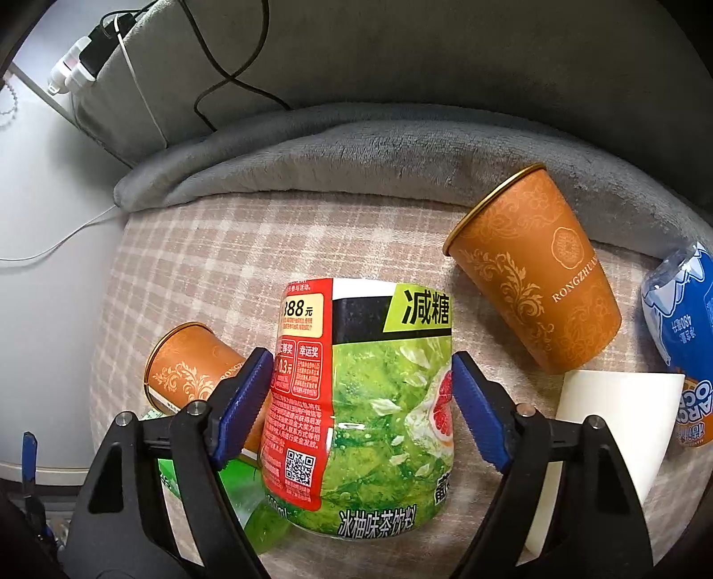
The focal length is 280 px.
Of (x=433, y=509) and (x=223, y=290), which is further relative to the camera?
(x=223, y=290)

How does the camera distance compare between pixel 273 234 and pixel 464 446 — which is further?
pixel 273 234

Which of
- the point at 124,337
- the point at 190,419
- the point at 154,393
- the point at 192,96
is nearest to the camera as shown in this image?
the point at 190,419

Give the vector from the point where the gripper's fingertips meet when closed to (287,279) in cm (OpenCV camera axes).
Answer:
(-5.0, -3.8, 5.9)

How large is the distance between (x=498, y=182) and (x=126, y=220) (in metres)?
0.48

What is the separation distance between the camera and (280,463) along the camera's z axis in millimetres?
76

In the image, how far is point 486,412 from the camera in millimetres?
74

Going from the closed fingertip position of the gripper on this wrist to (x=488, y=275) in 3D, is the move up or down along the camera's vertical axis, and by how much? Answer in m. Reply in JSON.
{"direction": "up", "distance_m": 0.039}

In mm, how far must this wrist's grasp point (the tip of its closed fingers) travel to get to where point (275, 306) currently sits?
83

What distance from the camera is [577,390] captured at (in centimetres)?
8.2

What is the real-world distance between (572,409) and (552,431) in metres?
0.04

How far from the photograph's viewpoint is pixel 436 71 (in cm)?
11.5

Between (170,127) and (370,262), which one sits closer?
(370,262)

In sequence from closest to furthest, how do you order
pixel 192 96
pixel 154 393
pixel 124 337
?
pixel 154 393 → pixel 192 96 → pixel 124 337

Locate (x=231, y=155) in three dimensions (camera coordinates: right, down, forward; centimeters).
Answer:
(-10.8, -10.8, 19.9)

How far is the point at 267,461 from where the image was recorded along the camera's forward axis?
3.17 inches

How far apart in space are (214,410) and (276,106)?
0.20m

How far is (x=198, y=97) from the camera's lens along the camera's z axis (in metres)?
0.16

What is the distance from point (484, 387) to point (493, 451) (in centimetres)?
2.5

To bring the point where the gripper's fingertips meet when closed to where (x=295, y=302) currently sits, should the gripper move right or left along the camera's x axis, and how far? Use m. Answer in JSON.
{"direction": "left", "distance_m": 0.023}

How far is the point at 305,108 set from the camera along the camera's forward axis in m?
0.17

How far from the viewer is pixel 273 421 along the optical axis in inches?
3.41

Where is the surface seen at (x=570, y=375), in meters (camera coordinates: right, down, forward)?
(0.096, 0.042, 0.091)

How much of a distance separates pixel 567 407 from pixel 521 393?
0.04 m

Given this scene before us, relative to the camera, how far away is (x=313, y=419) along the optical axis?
7.8 cm

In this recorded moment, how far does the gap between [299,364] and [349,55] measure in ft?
0.53

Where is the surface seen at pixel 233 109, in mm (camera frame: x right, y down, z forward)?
(-103, -142, 177)
